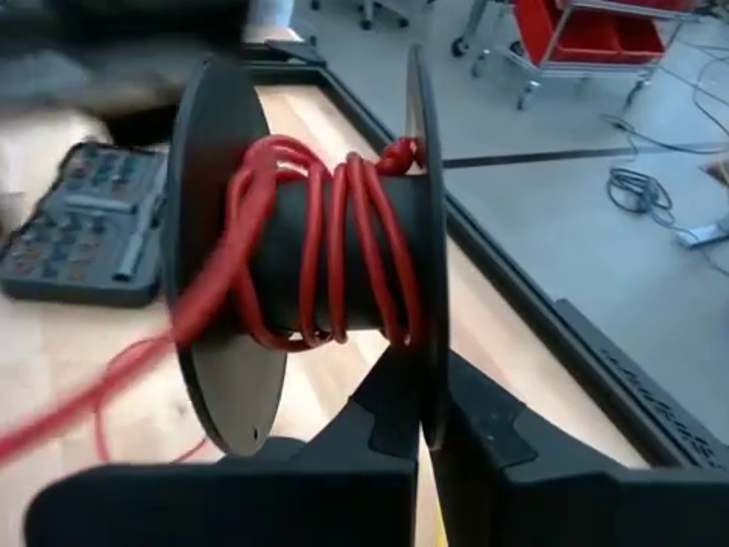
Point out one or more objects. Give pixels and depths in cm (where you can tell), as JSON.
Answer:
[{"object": "grey bit case", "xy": [87, 221], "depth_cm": 33.4}, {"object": "red cord", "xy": [337, 243]}, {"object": "black spool", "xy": [284, 256], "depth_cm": 10.1}]

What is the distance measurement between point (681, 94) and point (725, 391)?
325.1 cm

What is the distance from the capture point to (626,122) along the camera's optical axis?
3.144 meters

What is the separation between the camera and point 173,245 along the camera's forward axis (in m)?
0.086

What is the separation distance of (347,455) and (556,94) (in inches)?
141.32

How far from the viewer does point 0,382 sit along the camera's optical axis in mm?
260

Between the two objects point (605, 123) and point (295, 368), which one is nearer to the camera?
point (295, 368)

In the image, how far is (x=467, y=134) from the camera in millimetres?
2456

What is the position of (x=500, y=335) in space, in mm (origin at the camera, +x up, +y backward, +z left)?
(-47, -370, -103)

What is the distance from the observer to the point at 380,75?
107.59 inches

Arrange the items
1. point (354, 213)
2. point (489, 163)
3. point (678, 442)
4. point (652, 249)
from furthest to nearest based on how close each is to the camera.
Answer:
point (489, 163) → point (652, 249) → point (678, 442) → point (354, 213)

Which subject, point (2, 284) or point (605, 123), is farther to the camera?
point (605, 123)

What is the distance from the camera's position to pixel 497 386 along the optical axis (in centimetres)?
8.1

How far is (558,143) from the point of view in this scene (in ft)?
8.623

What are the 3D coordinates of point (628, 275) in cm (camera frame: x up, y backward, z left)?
(-0.8, -188.9, -103.0)

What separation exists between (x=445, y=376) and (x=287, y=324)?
0.135ft

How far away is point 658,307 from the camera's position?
1782 millimetres

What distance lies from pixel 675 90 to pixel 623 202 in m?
2.357
